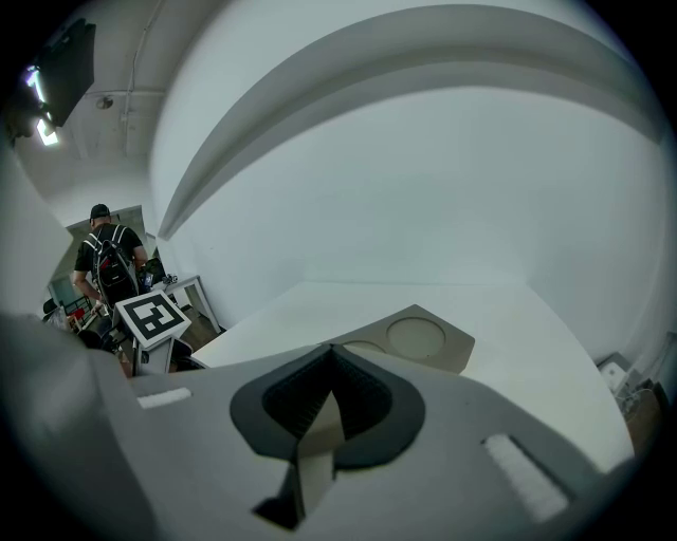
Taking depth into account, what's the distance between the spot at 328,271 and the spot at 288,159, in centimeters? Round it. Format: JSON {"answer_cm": 46}
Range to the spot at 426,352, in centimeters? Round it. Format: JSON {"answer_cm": 16}
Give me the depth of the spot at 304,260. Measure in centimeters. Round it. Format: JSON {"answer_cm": 64}
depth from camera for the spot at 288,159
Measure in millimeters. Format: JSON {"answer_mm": 526}
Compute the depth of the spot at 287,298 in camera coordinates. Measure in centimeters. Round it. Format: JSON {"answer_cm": 54}
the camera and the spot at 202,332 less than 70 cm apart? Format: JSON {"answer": false}
